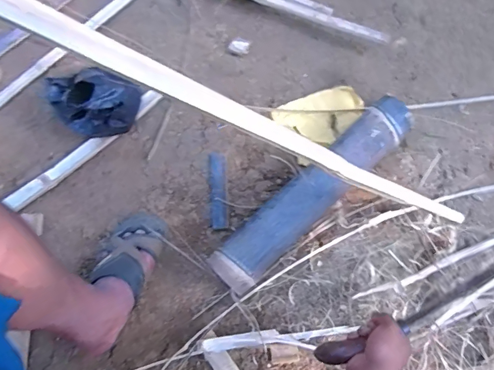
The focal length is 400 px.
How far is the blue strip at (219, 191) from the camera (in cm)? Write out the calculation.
Endpoints: (215, 152), (220, 230)
True span ≈ 15.8 cm
Span in pixels = √((220 - 215)² + (230 - 152)²) = 78 px
Depth = focal length · true span / span in pixels = 400 · 15.8 / 78 = 81.0 cm
